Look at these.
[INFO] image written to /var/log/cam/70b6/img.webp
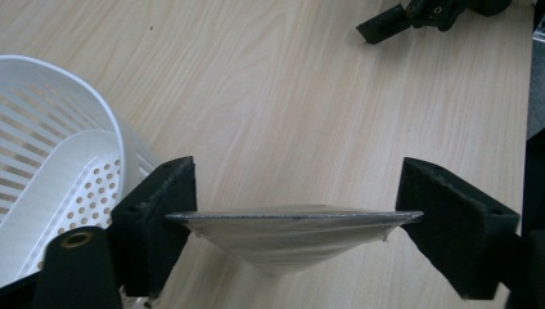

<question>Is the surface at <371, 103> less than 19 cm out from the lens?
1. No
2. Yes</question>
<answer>1</answer>
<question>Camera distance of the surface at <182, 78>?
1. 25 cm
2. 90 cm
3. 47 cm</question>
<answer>1</answer>
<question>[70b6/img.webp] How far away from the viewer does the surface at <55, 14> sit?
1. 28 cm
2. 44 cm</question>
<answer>1</answer>
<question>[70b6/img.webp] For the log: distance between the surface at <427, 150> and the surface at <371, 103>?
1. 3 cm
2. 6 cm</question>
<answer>2</answer>
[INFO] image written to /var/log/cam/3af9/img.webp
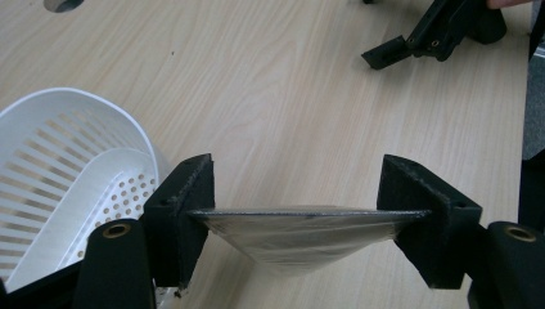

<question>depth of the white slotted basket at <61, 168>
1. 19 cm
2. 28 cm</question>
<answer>1</answer>
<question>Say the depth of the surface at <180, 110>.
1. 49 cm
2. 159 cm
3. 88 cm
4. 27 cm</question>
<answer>4</answer>
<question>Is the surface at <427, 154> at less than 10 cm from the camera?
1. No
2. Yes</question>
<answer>1</answer>
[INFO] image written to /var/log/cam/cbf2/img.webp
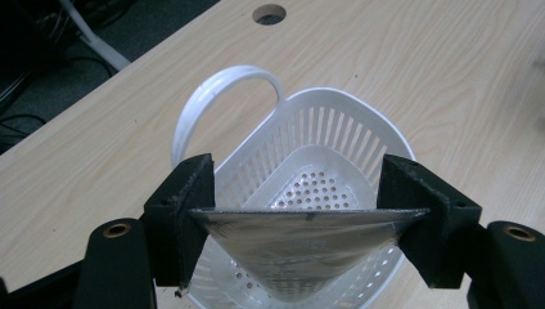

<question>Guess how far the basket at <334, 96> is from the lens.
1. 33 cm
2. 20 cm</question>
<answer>2</answer>
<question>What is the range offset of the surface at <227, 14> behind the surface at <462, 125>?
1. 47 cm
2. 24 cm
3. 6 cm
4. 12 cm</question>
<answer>4</answer>
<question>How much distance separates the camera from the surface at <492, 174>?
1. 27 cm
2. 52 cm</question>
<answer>1</answer>
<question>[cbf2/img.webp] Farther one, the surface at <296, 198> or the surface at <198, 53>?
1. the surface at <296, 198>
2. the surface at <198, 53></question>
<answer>2</answer>
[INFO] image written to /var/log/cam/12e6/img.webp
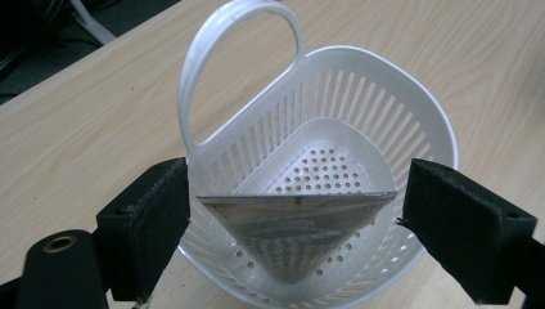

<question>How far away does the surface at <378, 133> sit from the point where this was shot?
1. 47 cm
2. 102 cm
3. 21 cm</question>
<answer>3</answer>
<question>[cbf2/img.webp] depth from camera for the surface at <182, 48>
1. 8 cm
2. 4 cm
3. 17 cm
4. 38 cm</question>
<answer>4</answer>
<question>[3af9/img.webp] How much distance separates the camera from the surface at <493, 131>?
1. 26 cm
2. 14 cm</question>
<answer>1</answer>
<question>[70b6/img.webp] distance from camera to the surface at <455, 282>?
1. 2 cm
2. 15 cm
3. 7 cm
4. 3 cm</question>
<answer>3</answer>
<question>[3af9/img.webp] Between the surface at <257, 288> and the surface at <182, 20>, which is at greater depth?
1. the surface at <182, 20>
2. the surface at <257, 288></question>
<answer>1</answer>
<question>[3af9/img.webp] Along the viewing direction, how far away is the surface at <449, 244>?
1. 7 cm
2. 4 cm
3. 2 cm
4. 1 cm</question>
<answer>1</answer>
